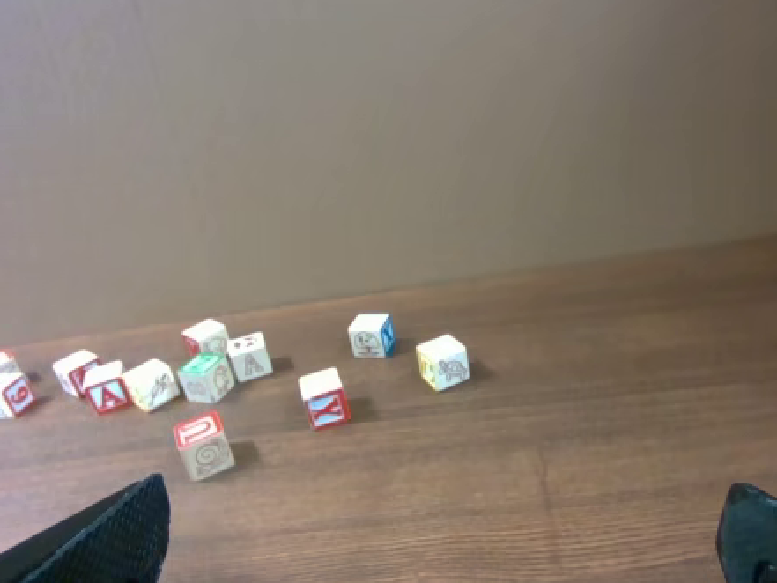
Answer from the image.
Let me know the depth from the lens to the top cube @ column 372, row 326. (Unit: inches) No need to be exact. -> 20 inches, roughly.
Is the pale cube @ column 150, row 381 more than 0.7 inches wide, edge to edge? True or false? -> True
